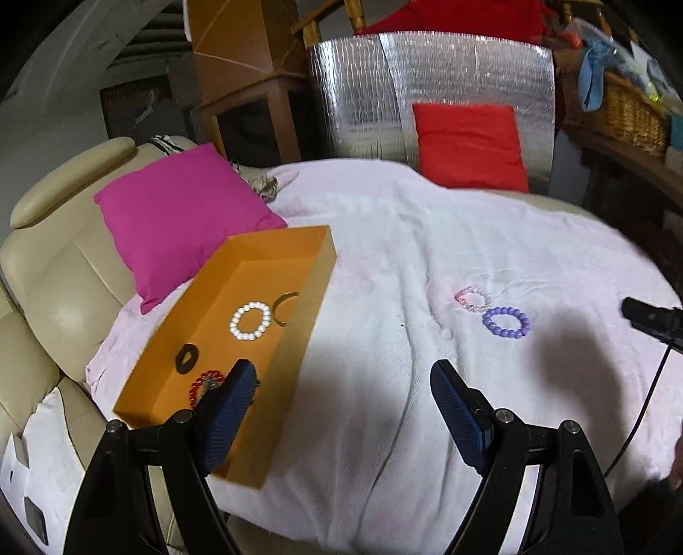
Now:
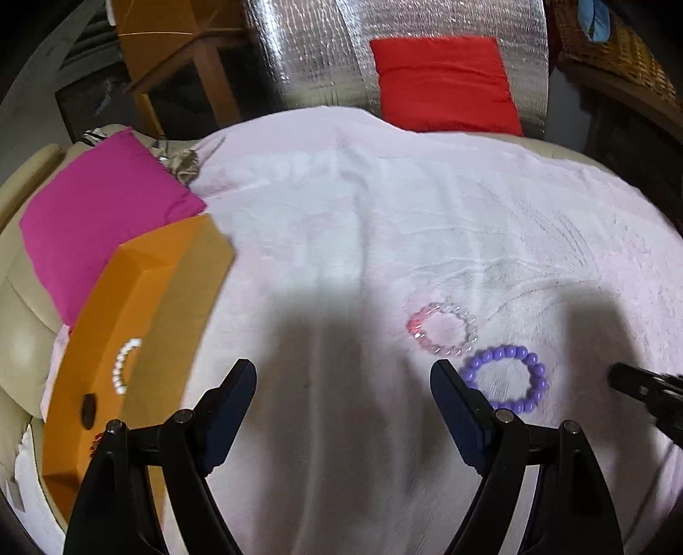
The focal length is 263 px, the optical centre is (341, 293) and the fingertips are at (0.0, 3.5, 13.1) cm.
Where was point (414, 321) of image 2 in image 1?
[458, 295]
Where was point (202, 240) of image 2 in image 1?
[326, 241]
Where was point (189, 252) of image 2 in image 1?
[321, 247]
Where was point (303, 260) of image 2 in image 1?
[386, 264]
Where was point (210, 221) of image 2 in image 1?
[329, 229]
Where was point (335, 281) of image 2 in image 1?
[411, 275]
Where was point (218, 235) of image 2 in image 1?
[331, 241]
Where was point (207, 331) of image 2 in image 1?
[324, 301]
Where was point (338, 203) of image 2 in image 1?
[402, 234]
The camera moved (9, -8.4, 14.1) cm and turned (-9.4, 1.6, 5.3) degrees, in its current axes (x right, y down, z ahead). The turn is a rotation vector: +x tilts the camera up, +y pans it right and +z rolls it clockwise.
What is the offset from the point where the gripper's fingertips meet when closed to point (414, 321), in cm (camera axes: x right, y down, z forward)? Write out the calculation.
In image 1: (458, 295)
Lens distortion: small
Corrected for the turn = (458, 295) rotated by (9.4, -1.6, -5.3) degrees = (449, 241)
Parallax in y = 241 − 321 = -80 px
Pixels from centre = 241 − 293 = -52 px
Depth = (focal length × move down − pixels from centre × move ahead) ÷ parallax = (263 × (-8.4) − (-52) × 14.1) ÷ (-80) = (-2209.2 − (-733.2)) ÷ (-80) = -1476 ÷ (-80) = 18.4 cm
Right of the camera ≈ 5.3 cm
Down from the camera ≈ 2.1 cm
Offset = (right, down, depth) − fingertips = (5.3, 2.1, 18.4) − (0.0, 3.5, 13.1) = (5.3, -1.4, 5.3) cm
Between the fingers? no
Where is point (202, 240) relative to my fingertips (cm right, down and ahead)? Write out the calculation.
In image 1: (326, 241)
Lens distortion: too large to triangulate
Depth by eye ≈ 22.3 cm
Right of the camera ≈ -13.3 cm
Down from the camera ≈ -5.1 cm
Offset = (right, down, depth) − fingertips = (-13.3, -5.1, 22.3) − (0.0, 3.5, 13.1) = (-13.3, -8.6, 9.2) cm
Between the fingers? no
